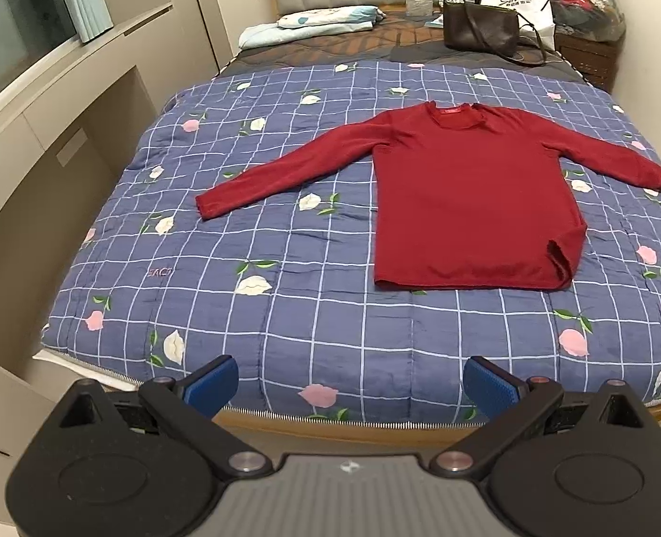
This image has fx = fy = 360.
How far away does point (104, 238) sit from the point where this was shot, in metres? 0.70 m
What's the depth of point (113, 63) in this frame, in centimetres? 114 cm
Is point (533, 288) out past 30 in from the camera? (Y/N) N
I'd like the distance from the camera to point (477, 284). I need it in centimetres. 50 cm
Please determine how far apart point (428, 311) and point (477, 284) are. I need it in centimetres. 9 cm
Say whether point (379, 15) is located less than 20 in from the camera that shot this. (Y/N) N
